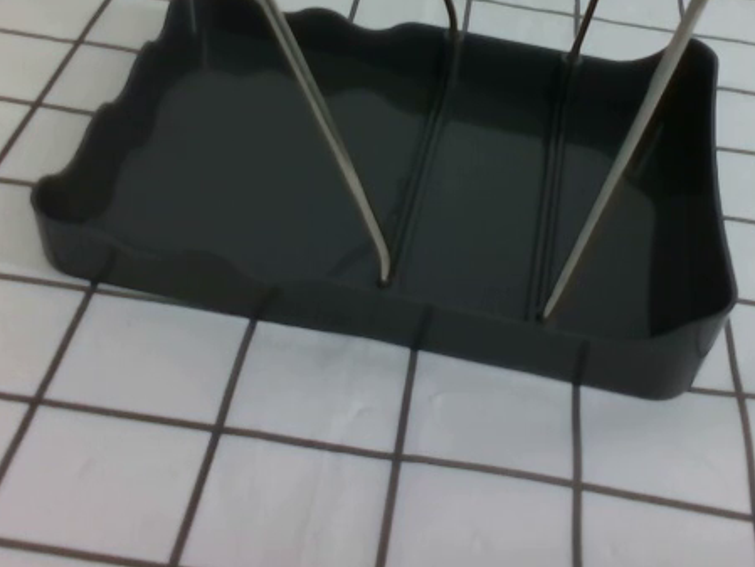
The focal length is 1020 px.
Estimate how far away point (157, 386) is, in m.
0.30
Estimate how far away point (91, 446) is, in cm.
28.7
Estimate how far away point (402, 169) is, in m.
0.39
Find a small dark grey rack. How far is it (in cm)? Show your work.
Position in the image: (481, 199)
Edge pixels: (139, 58), (713, 81)
Size in pixels = √((713 - 139)² + (81 - 58)²) = 574 px
Actual size ≈ 23.0 cm
Distance = focal length · actual size / size in pixels = 1020 · 23.0 / 574 = 40.9 cm
